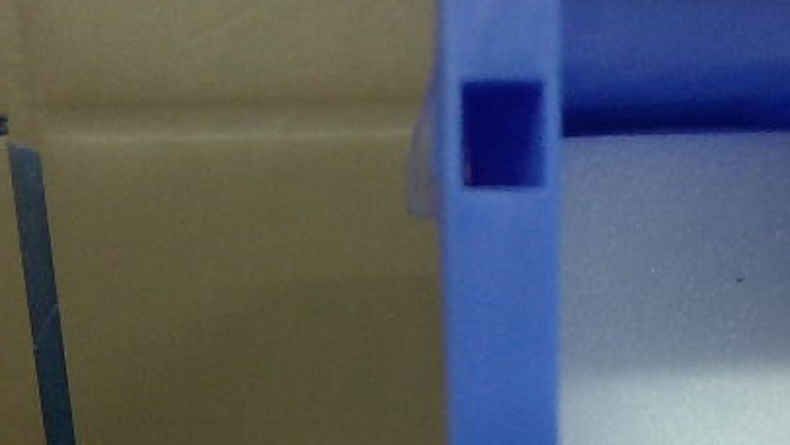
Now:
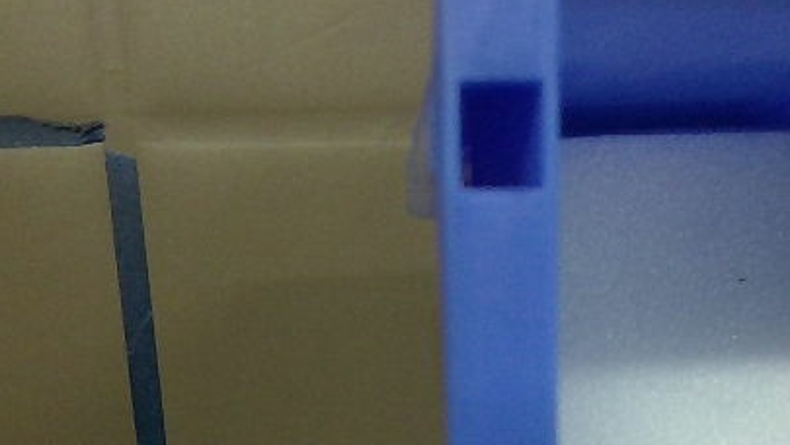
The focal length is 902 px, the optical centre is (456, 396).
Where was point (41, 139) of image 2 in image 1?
out of view
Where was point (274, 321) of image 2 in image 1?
[180, 316]
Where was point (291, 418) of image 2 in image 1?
[199, 415]
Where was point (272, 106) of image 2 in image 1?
[174, 99]
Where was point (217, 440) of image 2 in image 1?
[125, 436]
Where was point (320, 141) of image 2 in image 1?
[224, 135]
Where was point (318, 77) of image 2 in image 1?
[221, 70]
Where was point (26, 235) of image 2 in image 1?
out of view
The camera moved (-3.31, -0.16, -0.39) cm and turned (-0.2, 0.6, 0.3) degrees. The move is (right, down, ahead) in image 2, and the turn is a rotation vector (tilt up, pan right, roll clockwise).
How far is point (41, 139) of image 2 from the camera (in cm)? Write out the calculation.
In image 1: out of view, so can't triangulate
Estimated depth: about 28.6 cm
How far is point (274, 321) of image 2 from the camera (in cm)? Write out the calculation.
In image 1: (180, 316)
Lens distortion: small
With the camera's turn undone = (180, 316) rotated by (0.2, -0.6, -0.3) degrees = (169, 314)
Parallax in x = 169 - 274 = -105 px
Pixels from centre = 169 - 456 = -287 px
Depth = (focal length * move right - pixels from centre * move ahead) / parallax = (902 * (-3.31) - (-287) * (-0.39)) / (-105) = (-2985.62 - 111.93) / (-105) = -3097.55 / (-105) = 29.5 cm
